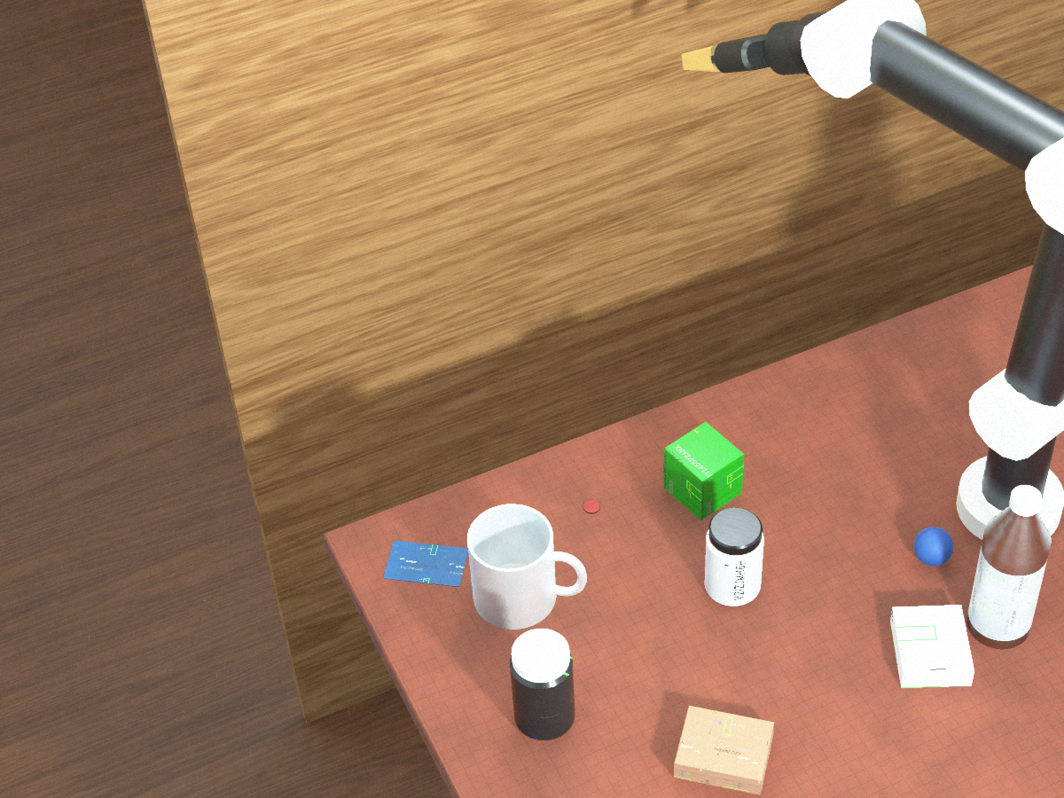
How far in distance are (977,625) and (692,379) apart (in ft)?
2.78

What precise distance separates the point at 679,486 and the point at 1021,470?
1.229ft

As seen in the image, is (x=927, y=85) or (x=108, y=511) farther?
(x=108, y=511)

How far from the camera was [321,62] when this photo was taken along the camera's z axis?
2.19 meters

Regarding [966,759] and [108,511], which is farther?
[108,511]

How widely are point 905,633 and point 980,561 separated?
0.372ft

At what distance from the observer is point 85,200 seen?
385.5 cm

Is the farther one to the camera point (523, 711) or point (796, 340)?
point (796, 340)

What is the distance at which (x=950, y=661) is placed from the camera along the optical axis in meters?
2.06

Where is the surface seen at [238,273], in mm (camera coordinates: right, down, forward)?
(-346, -148, 2345)

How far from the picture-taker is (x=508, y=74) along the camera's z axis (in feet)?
7.61

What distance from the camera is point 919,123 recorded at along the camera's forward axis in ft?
8.85

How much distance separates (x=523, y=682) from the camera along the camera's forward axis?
6.475 ft

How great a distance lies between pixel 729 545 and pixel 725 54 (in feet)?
1.72

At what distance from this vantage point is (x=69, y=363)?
355.7 cm

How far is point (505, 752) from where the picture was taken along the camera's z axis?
6.683 ft

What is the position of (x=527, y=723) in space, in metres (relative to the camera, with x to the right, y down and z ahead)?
(-0.005, 0.331, 2.024)
